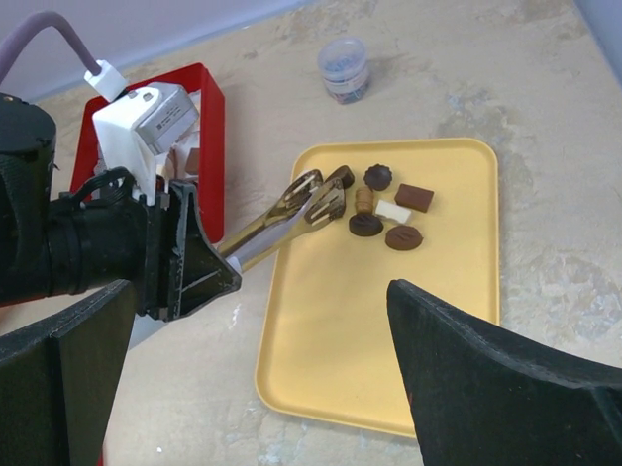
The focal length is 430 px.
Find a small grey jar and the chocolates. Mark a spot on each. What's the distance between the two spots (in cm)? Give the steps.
Small grey jar: at (344, 70), depth ~ 51.0 cm
Chocolates: at (386, 213), depth ~ 44.6 cm
Difference across the image ~ 17.8 cm
Depth difference = 51.0 - 44.6 = 6.4 cm
Distance = sqrt(difference across the image**2 + depth difference**2) = sqrt(17.8**2 + 6.4**2) = 18.9 cm
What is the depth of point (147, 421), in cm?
46.8
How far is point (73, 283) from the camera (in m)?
0.262
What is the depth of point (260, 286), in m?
0.486
